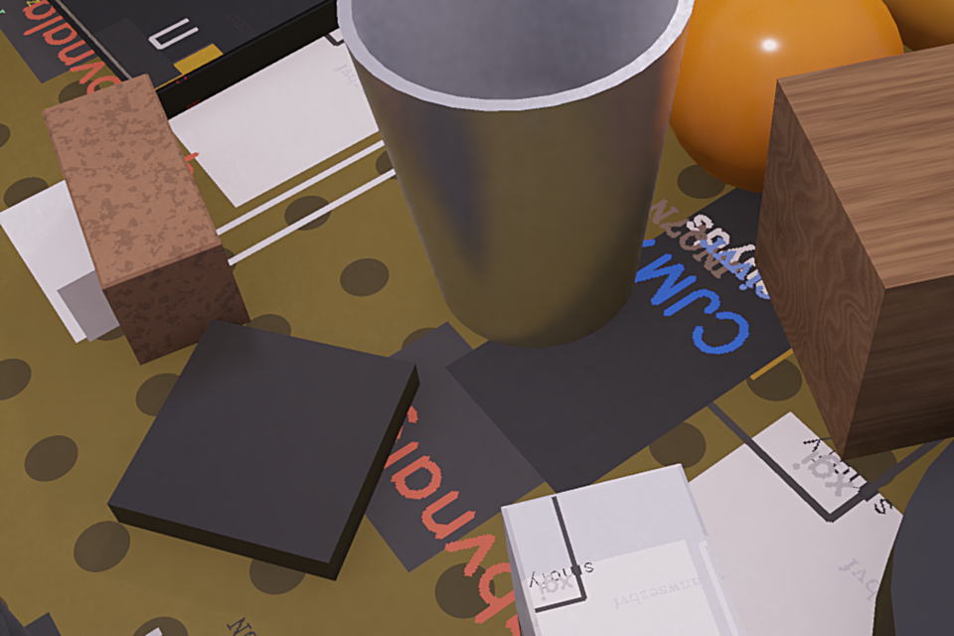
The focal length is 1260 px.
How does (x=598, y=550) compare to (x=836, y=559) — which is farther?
(x=836, y=559)

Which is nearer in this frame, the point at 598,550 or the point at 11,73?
the point at 598,550

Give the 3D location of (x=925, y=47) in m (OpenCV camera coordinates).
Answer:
(0.123, -0.074, 0.343)

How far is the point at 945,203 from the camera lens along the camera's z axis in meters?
0.252

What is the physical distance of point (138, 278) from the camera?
30.3 cm

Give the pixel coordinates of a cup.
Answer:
(527, 169)

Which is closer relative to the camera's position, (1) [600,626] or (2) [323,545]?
(1) [600,626]

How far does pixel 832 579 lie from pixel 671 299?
0.277ft

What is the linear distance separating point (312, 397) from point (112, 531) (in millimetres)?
56

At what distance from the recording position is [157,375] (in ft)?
1.060

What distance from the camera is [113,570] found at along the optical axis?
289 mm

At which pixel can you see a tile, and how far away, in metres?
(268, 447), 0.295 metres

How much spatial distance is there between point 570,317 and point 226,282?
0.285ft

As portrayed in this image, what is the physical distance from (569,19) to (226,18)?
13.7 cm

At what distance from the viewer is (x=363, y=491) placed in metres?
0.288

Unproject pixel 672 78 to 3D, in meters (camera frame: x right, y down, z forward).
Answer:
(0.040, -0.050, 0.260)

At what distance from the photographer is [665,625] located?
183 mm

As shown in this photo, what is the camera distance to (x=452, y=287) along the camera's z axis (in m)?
0.309

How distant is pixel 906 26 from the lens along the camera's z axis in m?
0.342
